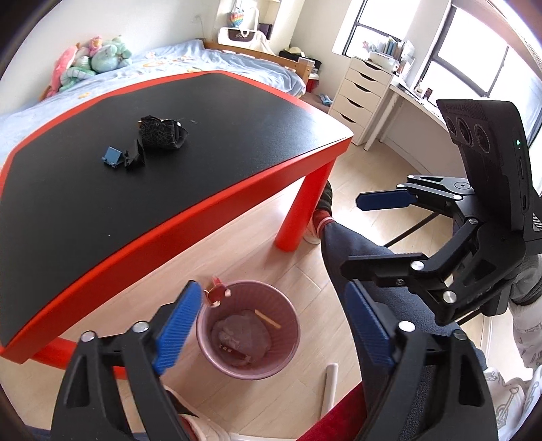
**does pixel (373, 159) sit closer to the lens than pixel (198, 368) does
Reply YES or NO.**
NO

**Would you say pixel (299, 140) sits under 20 inches away from the camera? Reply YES or NO.**
YES

**From where this photo was taken, how far away is pixel (235, 226)?**
29.6 inches

